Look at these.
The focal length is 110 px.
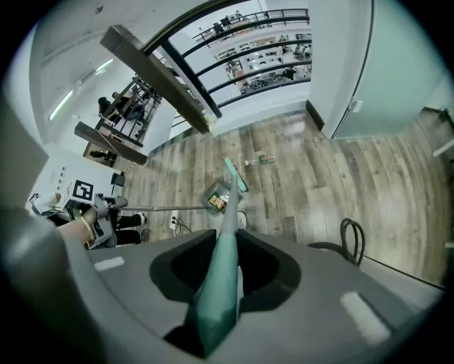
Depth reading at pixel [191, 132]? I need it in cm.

134 cm

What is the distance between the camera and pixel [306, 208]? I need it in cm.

63 cm

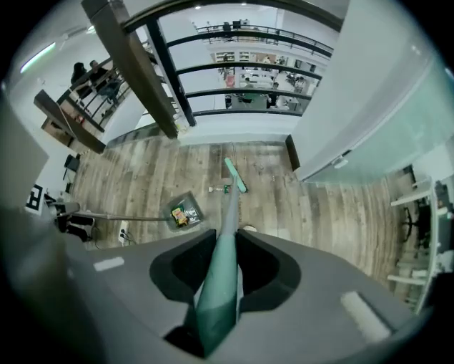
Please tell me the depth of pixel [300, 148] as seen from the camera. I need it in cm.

71 cm

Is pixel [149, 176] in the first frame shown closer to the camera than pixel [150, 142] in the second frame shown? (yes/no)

No

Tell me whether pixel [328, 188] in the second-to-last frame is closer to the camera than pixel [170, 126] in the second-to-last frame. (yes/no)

Yes

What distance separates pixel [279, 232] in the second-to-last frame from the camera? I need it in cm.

66 cm

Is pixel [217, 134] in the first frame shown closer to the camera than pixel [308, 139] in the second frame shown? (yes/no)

No

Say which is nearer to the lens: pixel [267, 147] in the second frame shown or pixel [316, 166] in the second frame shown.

Pixel [316, 166] in the second frame shown

